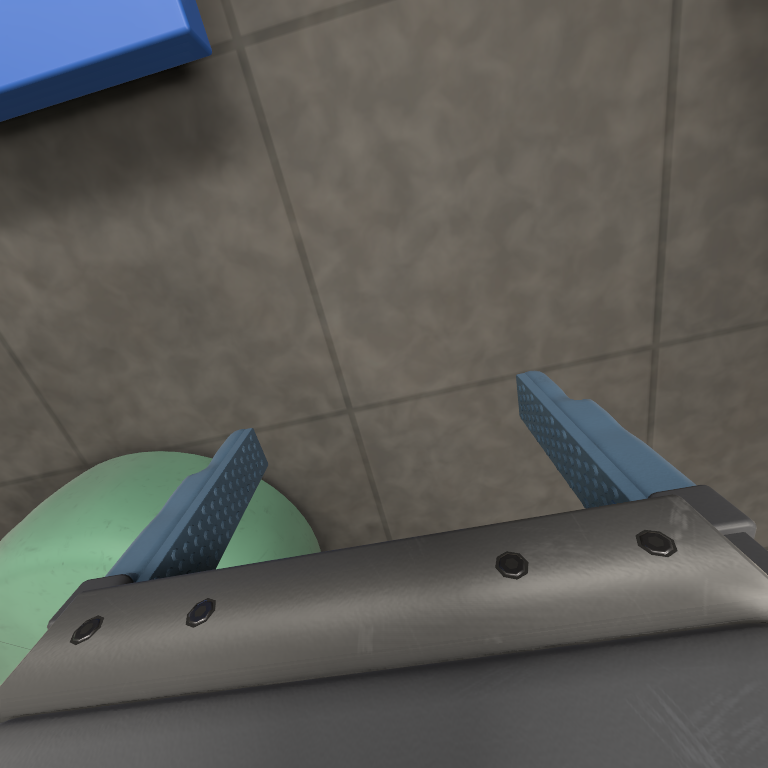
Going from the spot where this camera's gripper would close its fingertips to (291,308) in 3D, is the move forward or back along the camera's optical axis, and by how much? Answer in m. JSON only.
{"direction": "forward", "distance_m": 0.391}

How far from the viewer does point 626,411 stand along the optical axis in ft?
2.001

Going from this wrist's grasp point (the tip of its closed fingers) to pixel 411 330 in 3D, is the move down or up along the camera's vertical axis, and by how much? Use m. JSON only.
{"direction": "up", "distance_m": 0.099}

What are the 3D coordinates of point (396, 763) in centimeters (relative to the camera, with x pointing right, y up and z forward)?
(0.1, -3.8, 3.6)

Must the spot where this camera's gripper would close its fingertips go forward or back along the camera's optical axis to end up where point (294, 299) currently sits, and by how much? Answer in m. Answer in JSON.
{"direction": "forward", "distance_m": 0.385}

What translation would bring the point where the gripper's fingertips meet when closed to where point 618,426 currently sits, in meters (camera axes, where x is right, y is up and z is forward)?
(0.064, 0.004, -0.054)

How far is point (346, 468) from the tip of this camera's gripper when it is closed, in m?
0.528

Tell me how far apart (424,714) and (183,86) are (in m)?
0.618

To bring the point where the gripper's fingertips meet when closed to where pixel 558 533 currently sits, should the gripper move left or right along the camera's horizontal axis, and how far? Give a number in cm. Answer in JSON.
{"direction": "right", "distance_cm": 2.7}

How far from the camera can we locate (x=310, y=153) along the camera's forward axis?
1.524 feet

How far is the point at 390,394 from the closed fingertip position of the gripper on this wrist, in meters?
0.446

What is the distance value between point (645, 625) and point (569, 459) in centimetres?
6.4

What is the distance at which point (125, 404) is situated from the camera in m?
0.606

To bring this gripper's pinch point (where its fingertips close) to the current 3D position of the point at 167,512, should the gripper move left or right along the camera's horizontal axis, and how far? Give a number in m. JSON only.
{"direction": "left", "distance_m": 0.066}

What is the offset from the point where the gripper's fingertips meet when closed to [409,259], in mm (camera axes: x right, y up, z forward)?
(36, 196, 363)

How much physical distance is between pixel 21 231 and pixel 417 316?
0.572m

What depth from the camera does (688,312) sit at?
54.4 cm

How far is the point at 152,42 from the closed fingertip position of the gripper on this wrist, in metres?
0.421

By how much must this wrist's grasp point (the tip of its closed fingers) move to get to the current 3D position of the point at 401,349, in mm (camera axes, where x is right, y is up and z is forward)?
(27, 71, 416)

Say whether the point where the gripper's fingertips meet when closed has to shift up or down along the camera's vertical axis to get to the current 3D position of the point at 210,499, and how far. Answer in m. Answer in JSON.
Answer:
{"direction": "down", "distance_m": 0.021}
